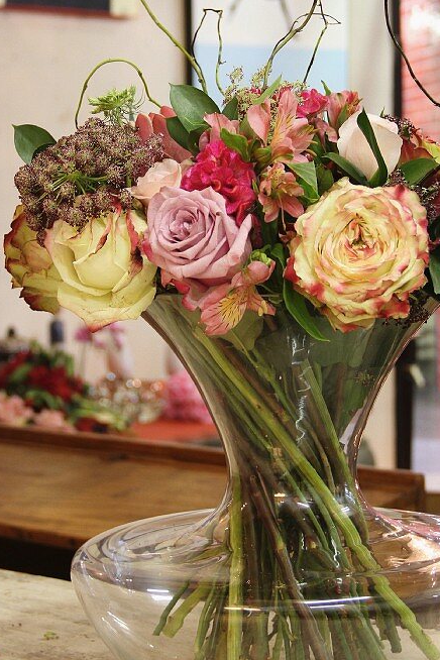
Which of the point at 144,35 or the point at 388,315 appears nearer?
the point at 388,315

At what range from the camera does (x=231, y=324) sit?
833mm

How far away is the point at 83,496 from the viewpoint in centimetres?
188

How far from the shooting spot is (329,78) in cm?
536

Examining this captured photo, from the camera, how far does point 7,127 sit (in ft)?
14.1

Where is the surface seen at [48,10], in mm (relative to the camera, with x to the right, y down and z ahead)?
(-559, -1042, 4269)

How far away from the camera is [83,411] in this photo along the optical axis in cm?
325

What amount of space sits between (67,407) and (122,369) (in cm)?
68

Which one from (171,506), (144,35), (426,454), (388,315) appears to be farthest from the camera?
(426,454)

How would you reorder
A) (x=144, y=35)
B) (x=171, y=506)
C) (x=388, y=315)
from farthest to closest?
(x=144, y=35) > (x=171, y=506) > (x=388, y=315)

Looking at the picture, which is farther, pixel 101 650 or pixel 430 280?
pixel 101 650

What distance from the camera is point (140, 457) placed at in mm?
2132

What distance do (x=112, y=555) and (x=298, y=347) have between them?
0.69 feet

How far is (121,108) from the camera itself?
94cm

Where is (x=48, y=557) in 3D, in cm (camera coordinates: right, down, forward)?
(-23, 31, 181)

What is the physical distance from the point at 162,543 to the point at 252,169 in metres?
0.29

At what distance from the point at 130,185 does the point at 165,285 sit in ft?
0.23

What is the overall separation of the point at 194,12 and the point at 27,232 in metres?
4.09

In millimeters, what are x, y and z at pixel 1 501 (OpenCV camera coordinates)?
(-300, 234, 1846)

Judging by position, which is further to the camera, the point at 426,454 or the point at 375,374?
the point at 426,454

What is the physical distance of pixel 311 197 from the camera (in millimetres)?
845

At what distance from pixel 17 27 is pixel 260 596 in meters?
3.60

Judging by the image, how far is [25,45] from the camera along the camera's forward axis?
4249 mm
